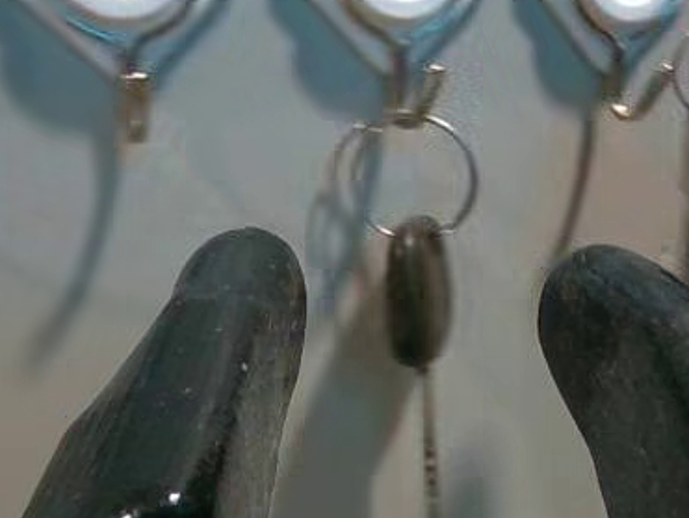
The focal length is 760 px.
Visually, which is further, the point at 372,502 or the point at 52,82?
the point at 372,502

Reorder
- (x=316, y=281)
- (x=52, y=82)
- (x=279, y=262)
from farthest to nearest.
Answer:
(x=316, y=281)
(x=52, y=82)
(x=279, y=262)

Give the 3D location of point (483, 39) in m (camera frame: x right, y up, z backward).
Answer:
(0.034, 0.054, -0.183)

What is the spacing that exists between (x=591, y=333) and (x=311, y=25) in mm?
107

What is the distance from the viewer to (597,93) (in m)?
0.20

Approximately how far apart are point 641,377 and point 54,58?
129 millimetres

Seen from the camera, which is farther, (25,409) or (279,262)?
(25,409)

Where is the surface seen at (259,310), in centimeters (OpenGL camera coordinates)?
(-0.9, -0.5, -7.9)

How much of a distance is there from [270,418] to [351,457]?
119 mm

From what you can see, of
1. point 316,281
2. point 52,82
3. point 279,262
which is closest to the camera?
point 279,262

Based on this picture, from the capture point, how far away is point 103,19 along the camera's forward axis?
148mm

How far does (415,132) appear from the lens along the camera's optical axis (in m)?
0.18

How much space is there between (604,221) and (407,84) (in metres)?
0.07

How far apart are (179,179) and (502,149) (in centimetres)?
8.1

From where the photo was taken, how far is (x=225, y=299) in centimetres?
7.9

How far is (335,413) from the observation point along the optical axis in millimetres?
193

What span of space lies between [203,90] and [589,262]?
0.328 feet

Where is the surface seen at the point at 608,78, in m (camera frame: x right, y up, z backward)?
(0.070, 0.048, -0.197)

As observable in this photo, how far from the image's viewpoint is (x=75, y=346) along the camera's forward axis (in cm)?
16.9

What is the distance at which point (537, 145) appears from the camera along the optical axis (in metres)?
0.20

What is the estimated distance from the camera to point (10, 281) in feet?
0.53

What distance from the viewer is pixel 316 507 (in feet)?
0.65

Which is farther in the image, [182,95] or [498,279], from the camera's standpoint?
[498,279]
